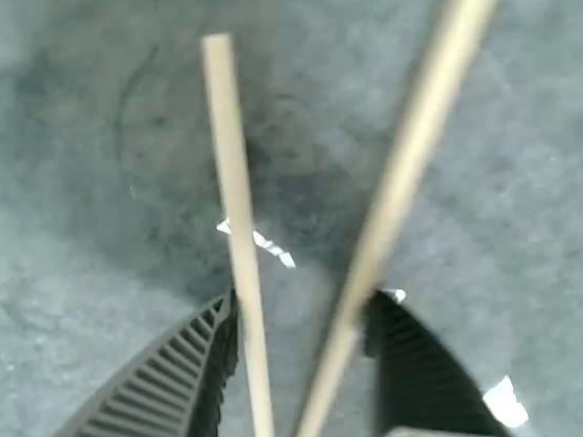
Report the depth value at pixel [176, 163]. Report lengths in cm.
10.0 cm

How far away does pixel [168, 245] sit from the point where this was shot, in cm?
10.9 cm

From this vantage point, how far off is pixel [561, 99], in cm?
10.1 cm

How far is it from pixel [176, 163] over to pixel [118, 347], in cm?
5.5 cm

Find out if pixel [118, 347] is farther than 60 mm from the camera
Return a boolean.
true

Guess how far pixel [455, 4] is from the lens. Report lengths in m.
0.090 m

